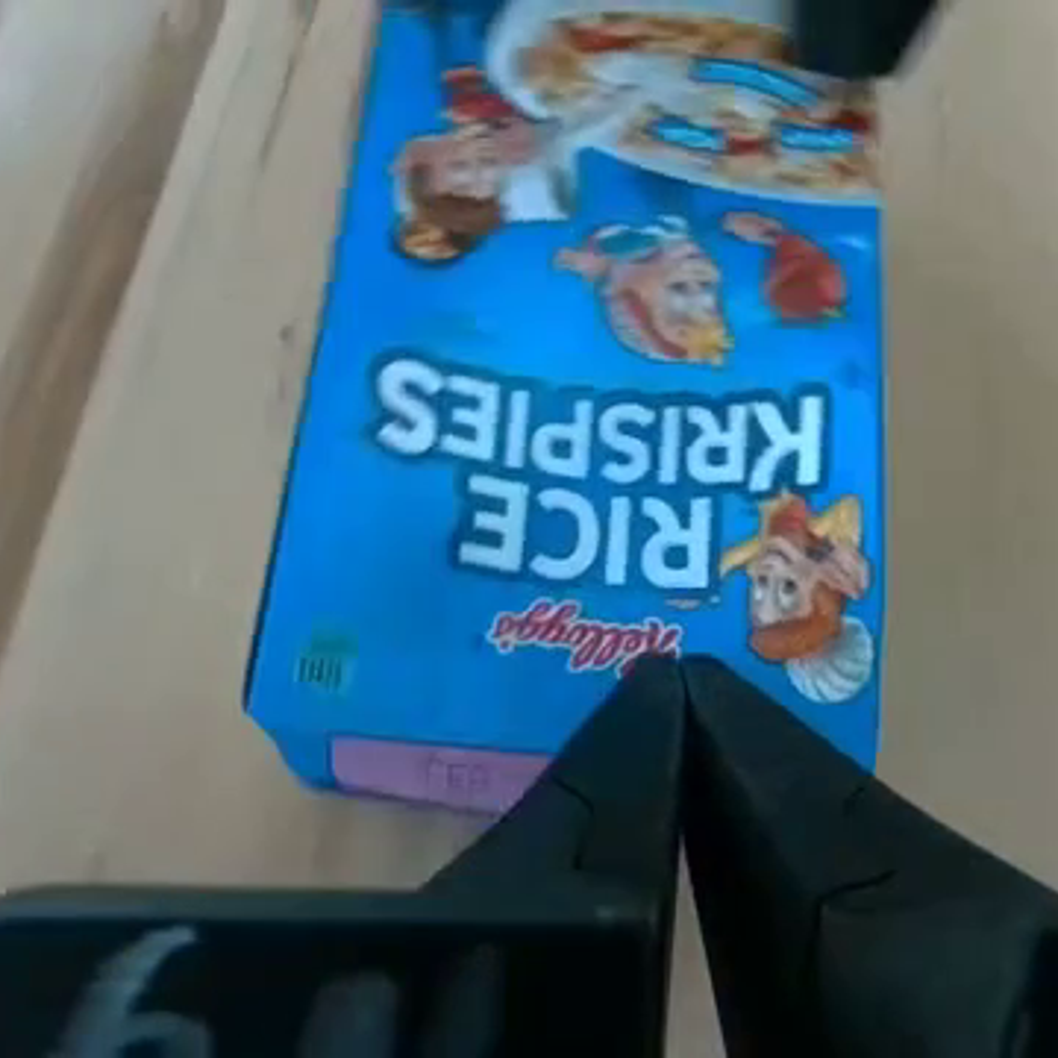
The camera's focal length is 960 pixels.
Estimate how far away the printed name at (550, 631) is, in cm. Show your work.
True size ≈ 1.8 cm
Edges: (494, 619), (646, 652)
Size in pixels = √((646 - 494)² + (652 - 619)²) = 156 px
Depth = focal length · true size / size in pixels = 960 · 1.8 / 156 = 11.1 cm
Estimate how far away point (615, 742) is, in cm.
8.1
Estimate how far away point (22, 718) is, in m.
0.15
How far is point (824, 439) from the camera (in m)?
0.12
